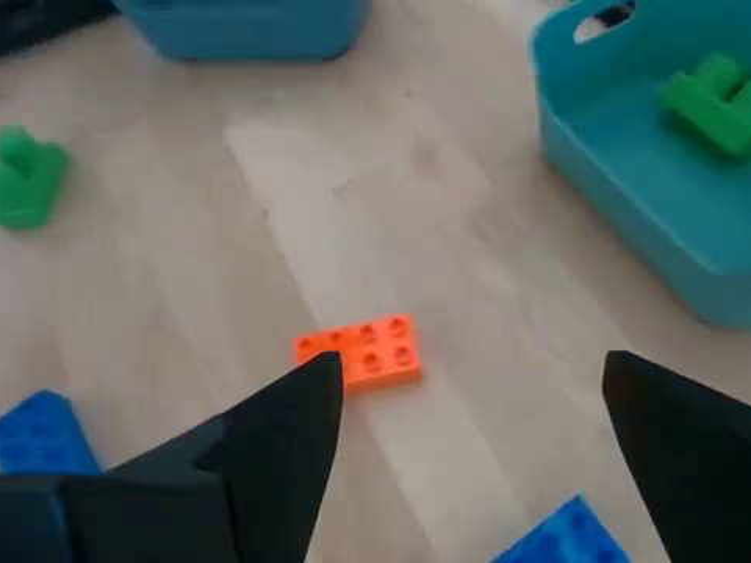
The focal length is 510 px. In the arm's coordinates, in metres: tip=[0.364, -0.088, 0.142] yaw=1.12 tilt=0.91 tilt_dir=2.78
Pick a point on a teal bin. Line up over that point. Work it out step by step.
Teal bin: at (197, 30)
Where the gripper would land: (485, 486)
Offset right in the image ≈ -0.196 m
Offset up in the image ≈ 0.318 m
Image right, in the arm's axes = (cos(yaw), sin(yaw)) = (cos(1.12), sin(1.12)) = (0.436, 0.900)
Image up, in the arm's axes = (-sin(yaw), cos(yaw)) = (-0.900, 0.436)
Move = offset right × image right + offset up × image up = -0.196 × (0.436, 0.900) + 0.318 × (-0.900, 0.436) = (-0.372, -0.038) m
New position = tip + move = (0.364, -0.088) + (-0.372, -0.038) = (-0.008, -0.126) m
Distance to move = √((-0.372)² + (-0.038)²) = 0.374 m
Lined up before moving (within 0.02 m)? 0.374 ≥ 0.02, so no
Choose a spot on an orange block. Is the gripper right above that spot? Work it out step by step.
Orange block: at (376, 343)
Where the gripper would land: (485, 486)
Offset right in the image ≈ -0.050 m
Offset up in the image ≈ 0.065 m
Image right, in the arm's axes = (cos(yaw), sin(yaw)) = (cos(1.12), sin(1.12)) = (0.436, 0.900)
Image up, in the arm's axes = (-sin(yaw), cos(yaw)) = (-0.900, 0.436)
Move = offset right × image right + offset up × image up = -0.050 × (0.436, 0.900) + 0.065 × (-0.900, 0.436) = (-0.080, -0.017) m
New position = tip + move = (0.364, -0.088) + (-0.080, -0.017) = (0.284, -0.105) m
Distance to move = √((-0.080)² + (-0.017)²) = 0.082 m
Lined up (within 0.02 m)? 0.082 ≥ 0.02, so no
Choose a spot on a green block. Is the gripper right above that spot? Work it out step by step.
Green block: at (13, 180)
Where the gripper would land: (485, 486)
Offset right in the image ≈ -0.293 m
Offset up in the image ≈ 0.184 m
Image right, in the arm's axes = (cos(yaw), sin(yaw)) = (cos(1.12), sin(1.12)) = (0.436, 0.900)
Image up, in the arm's axes = (-sin(yaw), cos(yaw)) = (-0.900, 0.436)
Move = offset right × image right + offset up × image up = -0.293 × (0.436, 0.900) + 0.184 × (-0.900, 0.436) = (-0.293, -0.183) m
New position = tip + move = (0.364, -0.088) + (-0.293, -0.183) = (0.071, -0.271) m
Distance to move = √((-0.293)² + (-0.183)²) = 0.345 m
Lined up (within 0.02 m)? 0.345 ≥ 0.02, so no
